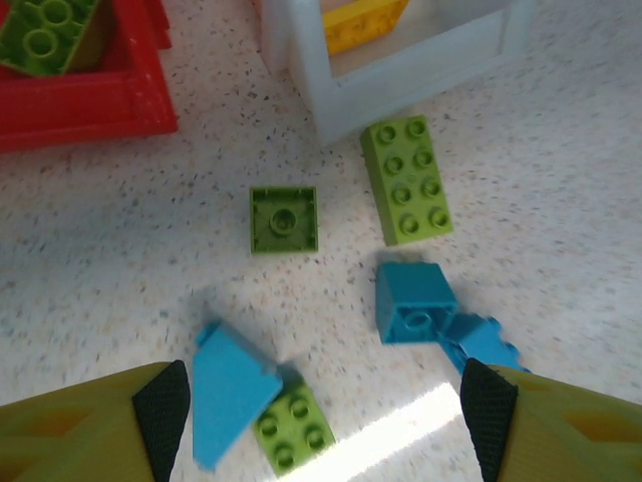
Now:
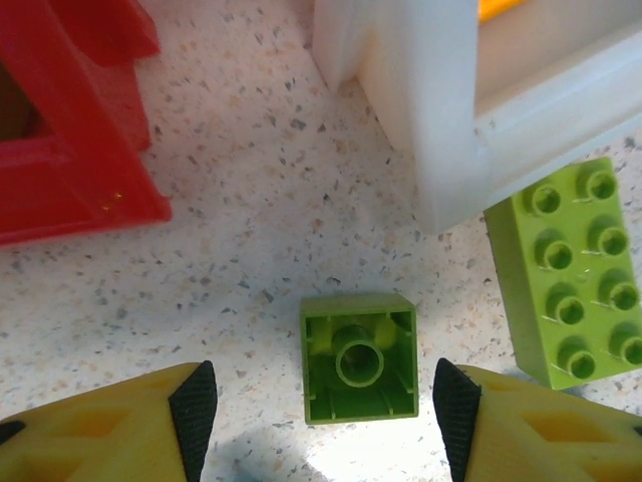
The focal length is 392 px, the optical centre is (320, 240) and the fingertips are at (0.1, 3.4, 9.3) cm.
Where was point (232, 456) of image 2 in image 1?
[202, 299]
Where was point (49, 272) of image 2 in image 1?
[90, 174]
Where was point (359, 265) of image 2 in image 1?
[287, 179]
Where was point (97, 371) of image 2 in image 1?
[116, 239]
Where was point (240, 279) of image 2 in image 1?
[213, 184]
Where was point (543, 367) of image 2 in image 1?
[393, 232]
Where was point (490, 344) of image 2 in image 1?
[368, 231]
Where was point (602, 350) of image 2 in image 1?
[423, 219]
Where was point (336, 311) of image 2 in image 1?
[270, 188]
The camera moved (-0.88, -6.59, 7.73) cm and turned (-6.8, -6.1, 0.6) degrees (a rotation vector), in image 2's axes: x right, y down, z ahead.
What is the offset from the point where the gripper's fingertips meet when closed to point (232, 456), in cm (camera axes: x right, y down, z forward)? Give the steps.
In image 1: (202, 299)
Lens distortion: small
Corrected for the turn = (202, 299) rotated by (6.8, 6.1, -0.6) degrees = (248, 252)
Disparity in y = 252 - 456 = -204 px
Pixels from centre = 252 - 240 = 12 px
Depth = (focal length * move down - pixels from centre * move ahead) / disparity = (392 * (-6.59) - 12 * 7.73) / (-204) = (-2583.28 - 92.76) / (-204) = -2676.04 / (-204) = 13.1 cm
Right of the camera = (x - centre x) * depth / focal length = (232 - 320) * 13.1 / 392 = -2.9 cm
Down from the camera = (y - centre y) * depth / focal length = (456 - 240) * 13.1 / 392 = 7.2 cm
From the fingertips = (right, down, depth) - fingertips = (-2.9, 7.2, 13.1) - (0.1, 3.4, 9.3) = (-3.0, 3.8, 3.8) cm
Between the fingers? no
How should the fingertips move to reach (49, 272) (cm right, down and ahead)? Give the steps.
In image 1: (90, 174)
Lens distortion: small
Corrected for the turn = (90, 174) rotated by (6.8, 6.1, -0.6) degrees = (137, 132)
Disparity in y = 132 - 272 = -140 px
Pixels from centre = 132 - 240 = -108 px
Depth = (focal length * move down - pixels from centre * move ahead) / disparity = (392 * (-6.59) - (-108) * 7.73) / (-140) = (-2583.28 - (-834.84)) / (-140) = -1748.44 / (-140) = 12.5 cm
Right of the camera = (x - centre x) * depth / focal length = (49 - 320) * 12.5 / 392 = -8.6 cm
Down from the camera = (y - centre y) * depth / focal length = (272 - 240) * 12.5 / 392 = 1.0 cm
From the fingertips = (right, down, depth) - fingertips = (-8.6, 1.0, 12.5) - (0.1, 3.4, 9.3) = (-8.7, -2.4, 3.2) cm
Between the fingers? no
